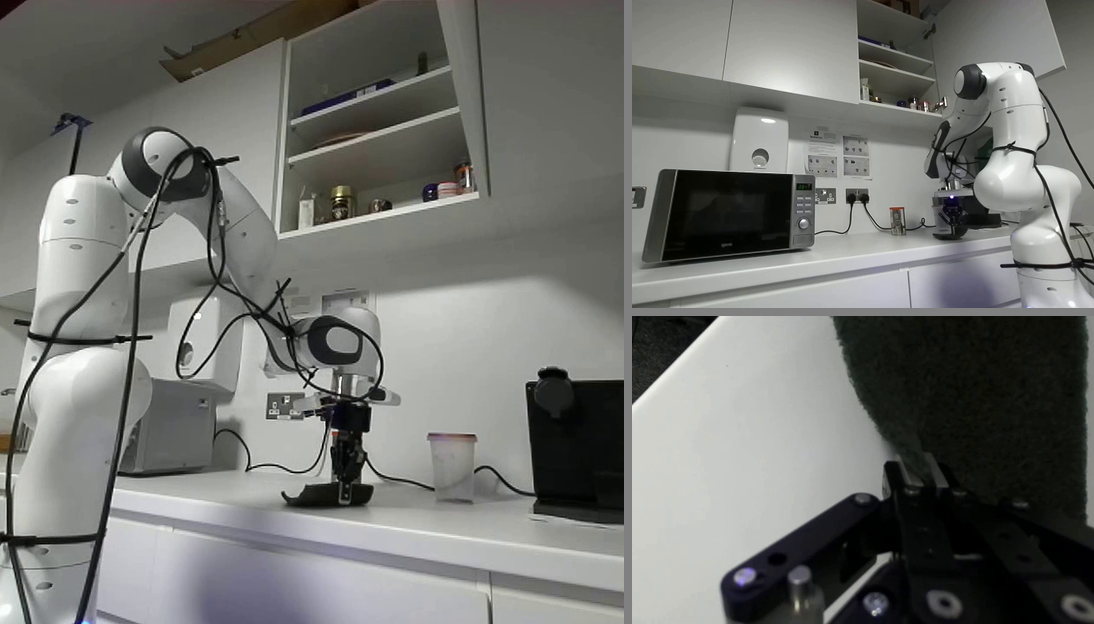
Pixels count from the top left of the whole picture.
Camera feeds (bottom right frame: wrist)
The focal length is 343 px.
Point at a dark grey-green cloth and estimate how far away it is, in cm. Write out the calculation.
Pixel: (981, 374)
Edge pixels: (854, 389), (1085, 393)
Size in pixels = sqrt((1085 - 854)^2 + (393 - 389)^2) = 231 px
Physical size: about 10.4 cm
Distance = focal length * physical size / size in pixels = 343 * 10.4 / 231 = 15.4 cm
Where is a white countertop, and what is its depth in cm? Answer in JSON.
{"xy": [695, 473], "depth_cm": 17.8}
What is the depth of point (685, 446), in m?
0.17
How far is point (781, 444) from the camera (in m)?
0.17
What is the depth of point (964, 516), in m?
0.11
